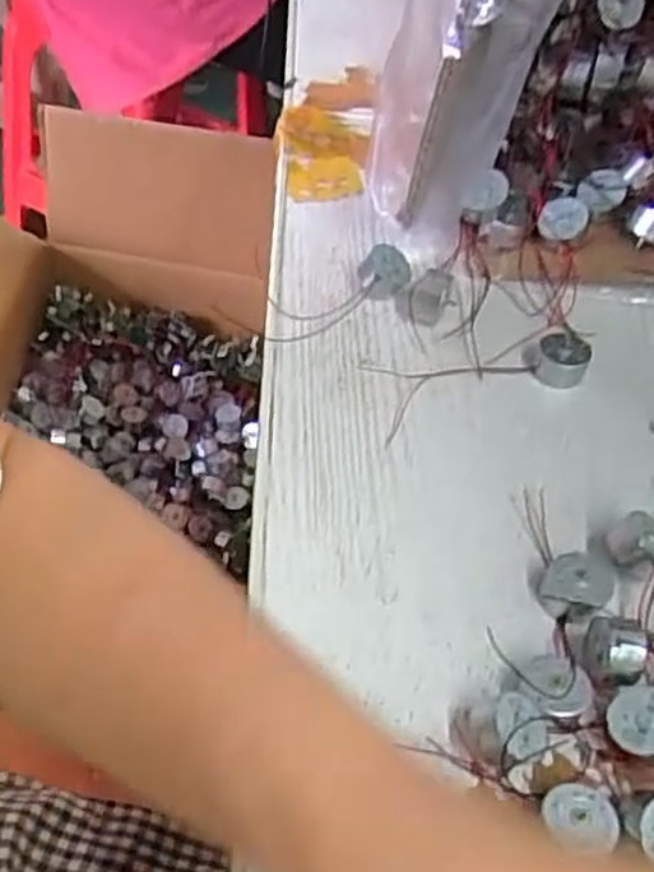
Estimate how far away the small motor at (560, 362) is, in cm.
39.8
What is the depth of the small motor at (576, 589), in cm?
32.8
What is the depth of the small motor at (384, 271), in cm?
43.4
